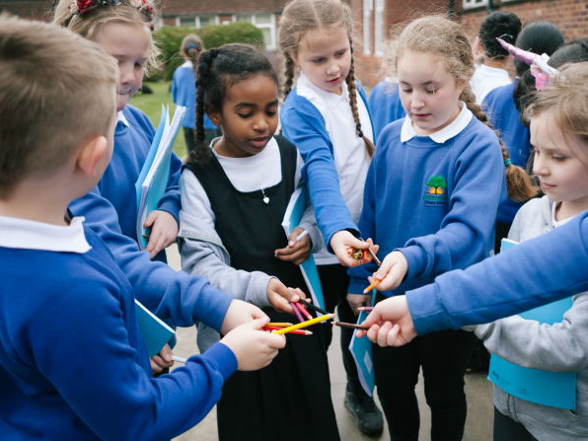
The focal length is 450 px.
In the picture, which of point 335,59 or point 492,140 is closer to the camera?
point 492,140

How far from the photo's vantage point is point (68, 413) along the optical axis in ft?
3.39

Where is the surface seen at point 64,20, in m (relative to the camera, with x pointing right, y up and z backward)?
(-0.93, 0.81, -1.83)

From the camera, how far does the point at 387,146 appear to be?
6.78 ft

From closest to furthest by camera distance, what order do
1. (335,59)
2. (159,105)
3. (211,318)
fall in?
(211,318) < (335,59) < (159,105)

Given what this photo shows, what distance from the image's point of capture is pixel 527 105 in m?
2.83

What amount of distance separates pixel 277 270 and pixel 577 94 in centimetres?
125

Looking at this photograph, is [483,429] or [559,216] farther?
[483,429]

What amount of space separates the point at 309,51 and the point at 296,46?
0.10m

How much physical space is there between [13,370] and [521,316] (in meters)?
1.51

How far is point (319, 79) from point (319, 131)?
11.1 inches

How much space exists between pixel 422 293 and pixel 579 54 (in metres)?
1.72

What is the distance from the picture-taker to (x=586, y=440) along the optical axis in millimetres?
1413

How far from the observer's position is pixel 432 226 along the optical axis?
190 cm

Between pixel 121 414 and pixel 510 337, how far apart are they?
118cm

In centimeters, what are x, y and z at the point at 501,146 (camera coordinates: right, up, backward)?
(93, 33, -204)

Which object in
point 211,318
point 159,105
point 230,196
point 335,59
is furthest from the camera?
point 159,105

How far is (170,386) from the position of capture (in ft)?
3.72

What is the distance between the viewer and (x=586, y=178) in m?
1.46

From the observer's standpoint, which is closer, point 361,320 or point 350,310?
point 361,320

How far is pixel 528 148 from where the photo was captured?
124 inches

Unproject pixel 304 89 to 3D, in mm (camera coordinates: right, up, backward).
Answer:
(53, 672, -2324)

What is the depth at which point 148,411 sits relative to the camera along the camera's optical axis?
105 cm
